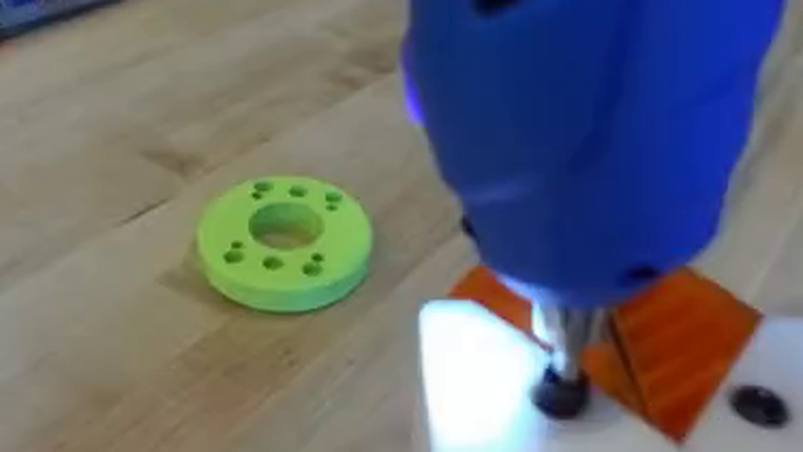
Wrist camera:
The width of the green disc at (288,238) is 0.086 m.
